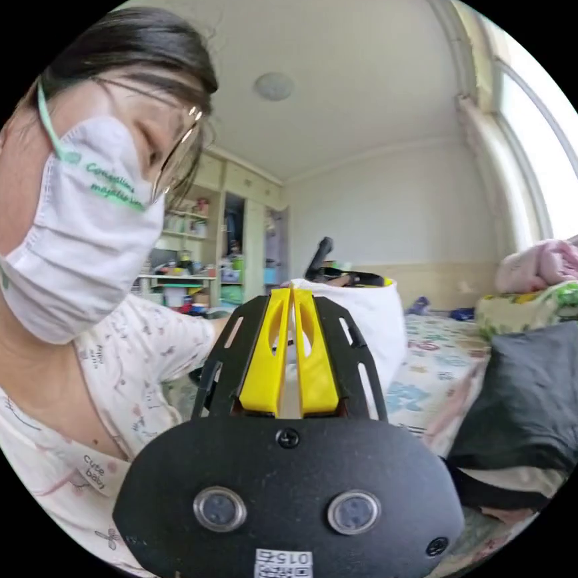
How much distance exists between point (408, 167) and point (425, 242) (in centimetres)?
130.9

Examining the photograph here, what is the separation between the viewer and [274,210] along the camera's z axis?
12.814ft

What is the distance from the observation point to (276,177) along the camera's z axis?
377.7 centimetres

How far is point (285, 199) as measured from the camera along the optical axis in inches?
154.46

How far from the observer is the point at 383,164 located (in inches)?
102.10

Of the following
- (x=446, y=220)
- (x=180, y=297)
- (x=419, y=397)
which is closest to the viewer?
(x=419, y=397)

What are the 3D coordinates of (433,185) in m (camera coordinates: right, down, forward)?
(2.184, -1.595, 2.102)

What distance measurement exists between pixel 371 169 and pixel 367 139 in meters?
0.547

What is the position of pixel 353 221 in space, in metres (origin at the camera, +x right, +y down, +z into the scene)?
(1.104, -1.167, 2.997)

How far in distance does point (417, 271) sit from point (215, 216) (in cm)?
345.0

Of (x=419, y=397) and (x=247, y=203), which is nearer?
(x=419, y=397)

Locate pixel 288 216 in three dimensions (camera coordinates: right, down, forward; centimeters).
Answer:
(-1.7, -155.8, 387.2)

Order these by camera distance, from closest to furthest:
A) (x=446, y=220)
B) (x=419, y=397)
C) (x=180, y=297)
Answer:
(x=419, y=397) < (x=446, y=220) < (x=180, y=297)

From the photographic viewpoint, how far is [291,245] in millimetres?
3815

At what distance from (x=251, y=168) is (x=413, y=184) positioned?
117.17 inches

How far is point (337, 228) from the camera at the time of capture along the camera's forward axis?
10.487ft

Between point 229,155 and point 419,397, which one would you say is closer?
point 419,397

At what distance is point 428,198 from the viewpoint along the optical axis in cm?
217.8

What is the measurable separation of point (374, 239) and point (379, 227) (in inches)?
8.06

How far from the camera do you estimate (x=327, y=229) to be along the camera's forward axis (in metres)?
3.307

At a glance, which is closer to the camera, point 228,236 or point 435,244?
point 435,244

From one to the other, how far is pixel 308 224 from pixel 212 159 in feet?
7.338

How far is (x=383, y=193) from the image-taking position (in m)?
2.646
